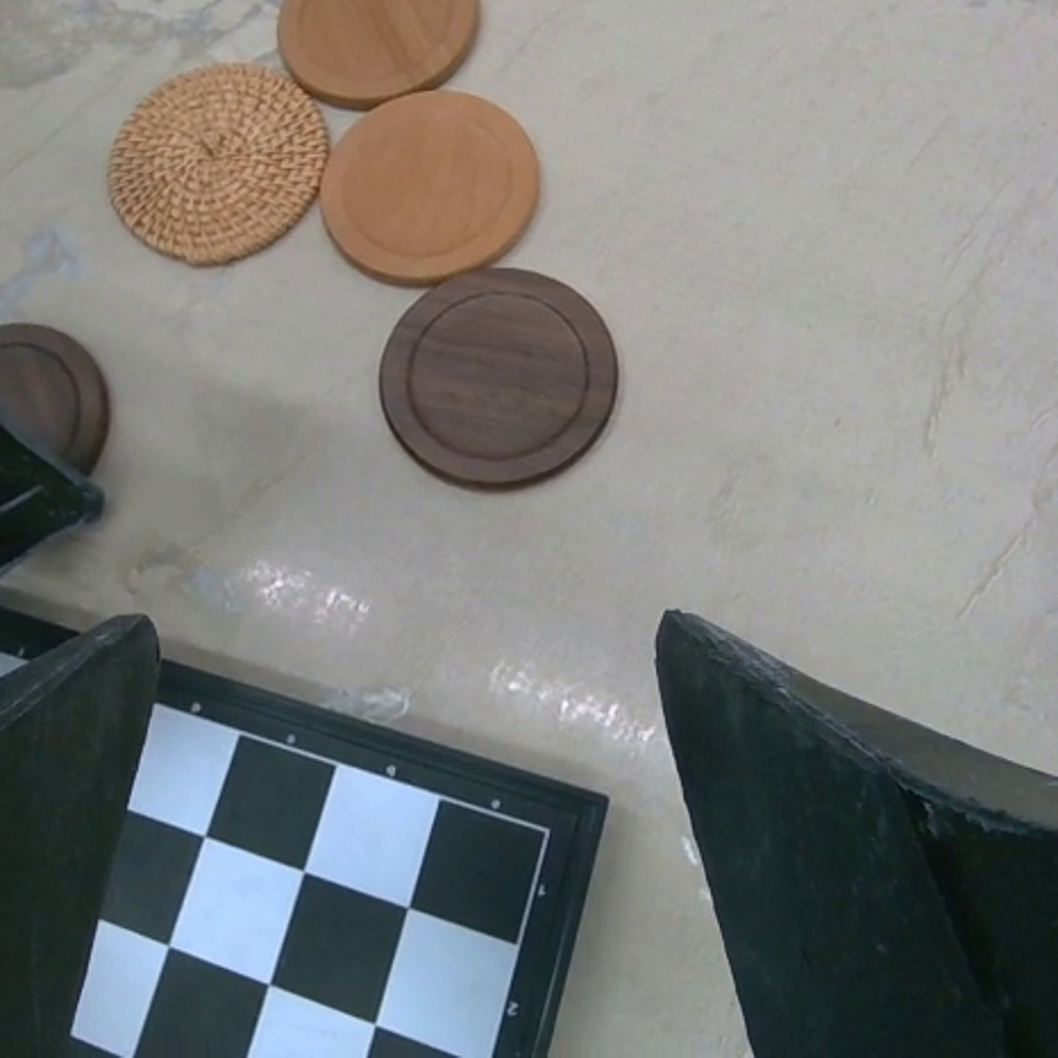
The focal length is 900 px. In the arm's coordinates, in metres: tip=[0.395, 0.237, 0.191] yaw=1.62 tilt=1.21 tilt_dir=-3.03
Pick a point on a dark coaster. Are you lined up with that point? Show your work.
Dark coaster: at (500, 366)
Spot straight below the gripper: (488, 736)
Gap right in the picture ≈ 0.010 m
Gap up in the picture ≈ 0.137 m
Picture right, in the arm's axes = (cos(yaw), sin(yaw)) = (cos(1.62), sin(1.62)) = (-0.049, 0.999)
Picture up, in the arm's axes = (-sin(yaw), cos(yaw)) = (-0.999, -0.049)
Move = gap right × picture right + gap up × picture up = 0.010 × (-0.049, 0.999) + 0.137 × (-0.999, -0.049) = (-0.137, 0.003) m
Target = tip + move = (0.395, 0.237) + (-0.137, 0.003) = (0.258, 0.240) m
Distance to move = √((-0.137)² + 0.003²) = 0.137 m
Lined up (within 0.02 m)? 0.137 ≥ 0.02, so no
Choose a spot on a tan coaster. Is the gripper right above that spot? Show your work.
Tan coaster: at (219, 160)
Spot straight below the gripper: (488, 736)
Gap right in the picture ≈ -0.108 m
Gap up in the picture ≈ 0.244 m
Picture right, in the arm's axes = (cos(yaw), sin(yaw)) = (cos(1.62), sin(1.62)) = (-0.049, 0.999)
Picture up, in the arm's axes = (-sin(yaw), cos(yaw)) = (-0.999, -0.049)
Move = gap right × picture right + gap up × picture up = -0.108 × (-0.049, 0.999) + 0.244 × (-0.999, -0.049) = (-0.238, -0.120) m
Target = tip + move = (0.395, 0.237) + (-0.238, -0.120) = (0.157, 0.117) m
Distance to move = √((-0.238)² + (-0.120)²) = 0.267 m
Lined up (within 0.02 m)? 0.267 ≥ 0.02, so no
